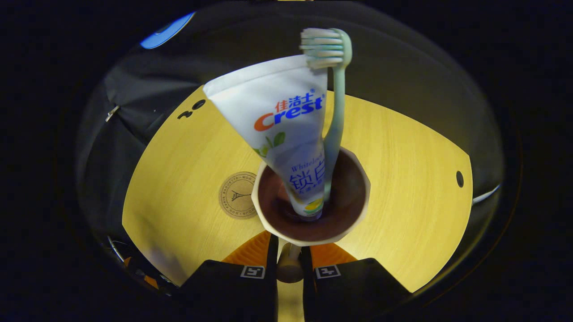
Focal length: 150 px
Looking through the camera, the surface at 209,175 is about 263 millimetres away.
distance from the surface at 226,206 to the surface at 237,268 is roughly 189 millimetres
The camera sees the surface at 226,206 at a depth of 232 millimetres.
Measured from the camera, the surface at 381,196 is 206 millimetres away.
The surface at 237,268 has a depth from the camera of 60 millimetres.
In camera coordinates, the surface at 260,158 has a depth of 266 millimetres.
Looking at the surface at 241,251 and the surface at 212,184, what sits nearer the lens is the surface at 241,251.
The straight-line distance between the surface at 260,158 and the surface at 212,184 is 112 millimetres.
